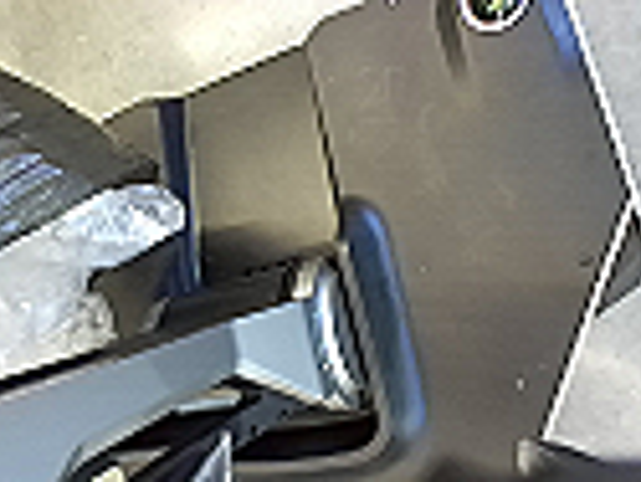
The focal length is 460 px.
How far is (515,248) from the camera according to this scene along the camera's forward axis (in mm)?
375

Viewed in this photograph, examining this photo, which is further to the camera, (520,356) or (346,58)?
(346,58)

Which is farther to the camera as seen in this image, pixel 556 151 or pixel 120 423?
pixel 556 151

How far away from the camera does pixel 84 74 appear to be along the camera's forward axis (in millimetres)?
891

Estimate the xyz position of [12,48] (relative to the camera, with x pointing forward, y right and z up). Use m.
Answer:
(0.951, -0.636, 0.399)

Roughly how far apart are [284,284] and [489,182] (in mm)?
191

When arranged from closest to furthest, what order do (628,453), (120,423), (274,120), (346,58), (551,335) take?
(120,423) → (551,335) → (346,58) → (274,120) → (628,453)

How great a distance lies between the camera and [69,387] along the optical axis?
18.2cm

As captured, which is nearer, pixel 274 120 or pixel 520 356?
pixel 520 356

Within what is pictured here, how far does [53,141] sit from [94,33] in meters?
0.742

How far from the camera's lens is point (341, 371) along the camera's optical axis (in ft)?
1.162

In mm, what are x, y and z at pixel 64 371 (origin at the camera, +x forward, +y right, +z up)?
(194, -108, -55)

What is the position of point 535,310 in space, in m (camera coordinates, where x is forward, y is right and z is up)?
(0.365, 0.169, -0.055)

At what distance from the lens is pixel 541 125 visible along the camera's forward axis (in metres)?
0.379

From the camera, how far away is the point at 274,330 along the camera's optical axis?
12.51 inches

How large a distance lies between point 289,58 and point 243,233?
0.209 metres

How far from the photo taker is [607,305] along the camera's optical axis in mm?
403

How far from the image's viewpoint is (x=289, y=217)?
1.616 ft

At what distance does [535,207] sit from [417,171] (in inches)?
3.94

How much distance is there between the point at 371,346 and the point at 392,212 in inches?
4.61

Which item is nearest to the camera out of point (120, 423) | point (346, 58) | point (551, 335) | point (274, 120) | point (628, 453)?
point (120, 423)

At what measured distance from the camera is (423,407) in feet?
1.261

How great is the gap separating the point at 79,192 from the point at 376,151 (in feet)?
0.818
